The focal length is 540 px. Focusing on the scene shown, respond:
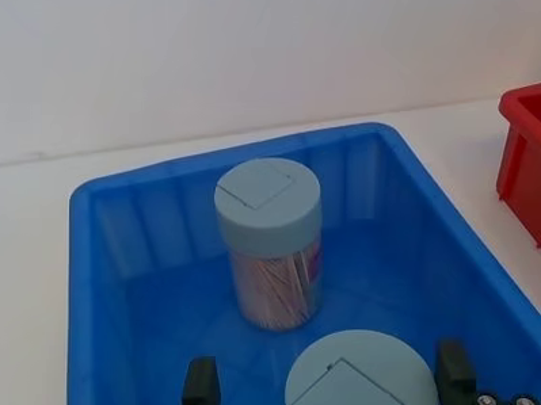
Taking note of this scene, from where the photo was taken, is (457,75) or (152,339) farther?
(457,75)

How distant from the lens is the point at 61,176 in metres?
0.381

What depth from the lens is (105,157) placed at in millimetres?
396

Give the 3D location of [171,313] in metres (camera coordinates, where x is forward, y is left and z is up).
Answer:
(0.288, 0.052, -0.059)

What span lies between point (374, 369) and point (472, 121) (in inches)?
11.48

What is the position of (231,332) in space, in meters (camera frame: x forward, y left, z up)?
(0.278, 0.020, -0.067)

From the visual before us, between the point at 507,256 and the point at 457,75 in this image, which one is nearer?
the point at 507,256

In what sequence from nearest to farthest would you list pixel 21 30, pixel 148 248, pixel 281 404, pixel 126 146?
1. pixel 281 404
2. pixel 148 248
3. pixel 21 30
4. pixel 126 146

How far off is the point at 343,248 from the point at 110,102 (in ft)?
0.622

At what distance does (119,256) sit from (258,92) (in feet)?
0.534

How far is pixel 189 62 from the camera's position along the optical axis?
365 mm

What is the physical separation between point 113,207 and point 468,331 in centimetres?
18.2

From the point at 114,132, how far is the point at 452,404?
0.309 metres

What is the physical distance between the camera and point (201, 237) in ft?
0.995

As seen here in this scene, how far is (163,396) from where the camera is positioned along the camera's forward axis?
0.253 metres

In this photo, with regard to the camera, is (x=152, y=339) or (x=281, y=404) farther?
(x=152, y=339)

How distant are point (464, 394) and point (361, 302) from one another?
13.5cm

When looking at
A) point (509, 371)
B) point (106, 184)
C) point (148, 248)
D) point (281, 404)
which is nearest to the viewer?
point (509, 371)

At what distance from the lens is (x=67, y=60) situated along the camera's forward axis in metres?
0.346

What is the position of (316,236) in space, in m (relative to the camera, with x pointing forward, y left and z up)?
(0.240, -0.021, -0.015)

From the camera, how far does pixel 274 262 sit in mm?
237

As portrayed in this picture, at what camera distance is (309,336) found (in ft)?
0.897

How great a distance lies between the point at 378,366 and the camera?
17.2 cm
